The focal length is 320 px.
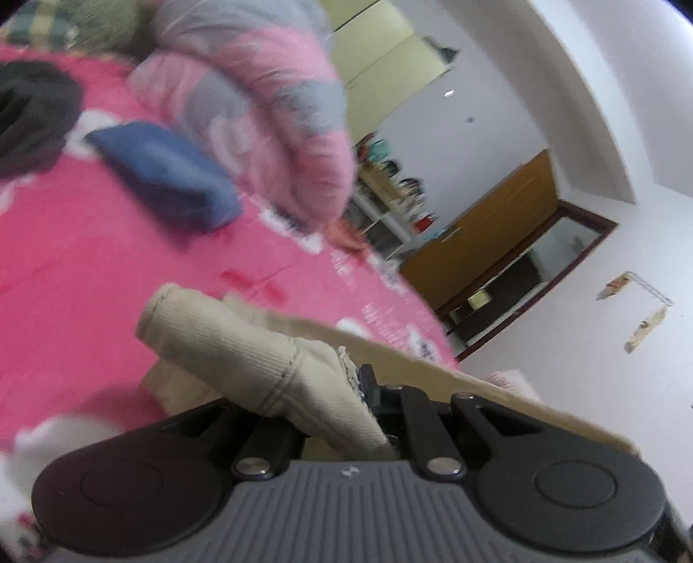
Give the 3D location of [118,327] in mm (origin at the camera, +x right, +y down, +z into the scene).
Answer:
(-201, 26, 232)

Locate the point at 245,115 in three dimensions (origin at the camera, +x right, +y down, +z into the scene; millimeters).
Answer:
(-236, -417, 634)

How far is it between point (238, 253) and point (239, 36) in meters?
0.538

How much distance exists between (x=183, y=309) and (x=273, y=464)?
0.044 m

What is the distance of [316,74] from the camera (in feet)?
2.132

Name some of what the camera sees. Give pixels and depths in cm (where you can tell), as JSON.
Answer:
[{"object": "beige corduroy trousers", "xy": [243, 347], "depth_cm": 7.5}, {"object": "pink flowered bedspread", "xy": [65, 260]}, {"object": "fabric", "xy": [477, 381]}]

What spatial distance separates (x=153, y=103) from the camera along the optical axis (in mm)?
548

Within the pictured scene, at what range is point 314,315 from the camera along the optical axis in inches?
22.57

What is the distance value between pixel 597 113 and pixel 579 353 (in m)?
1.802

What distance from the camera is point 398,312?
41.77 inches

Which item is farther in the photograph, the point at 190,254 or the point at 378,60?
the point at 378,60

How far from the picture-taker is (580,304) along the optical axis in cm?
183.8

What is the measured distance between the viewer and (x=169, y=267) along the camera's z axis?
1.128 feet

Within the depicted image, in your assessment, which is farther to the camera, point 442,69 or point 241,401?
point 442,69

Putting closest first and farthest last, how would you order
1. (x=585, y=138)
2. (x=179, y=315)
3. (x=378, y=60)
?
(x=179, y=315)
(x=378, y=60)
(x=585, y=138)

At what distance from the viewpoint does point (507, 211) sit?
2484 mm

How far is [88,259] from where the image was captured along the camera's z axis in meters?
0.240

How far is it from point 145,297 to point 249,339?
0.275m
